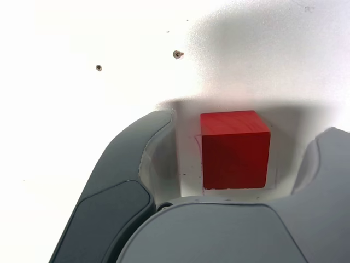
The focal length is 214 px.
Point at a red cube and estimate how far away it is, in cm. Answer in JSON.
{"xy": [235, 149], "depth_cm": 12.8}
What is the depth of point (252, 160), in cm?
13.0
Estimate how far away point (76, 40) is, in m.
0.146
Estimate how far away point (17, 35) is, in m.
0.148
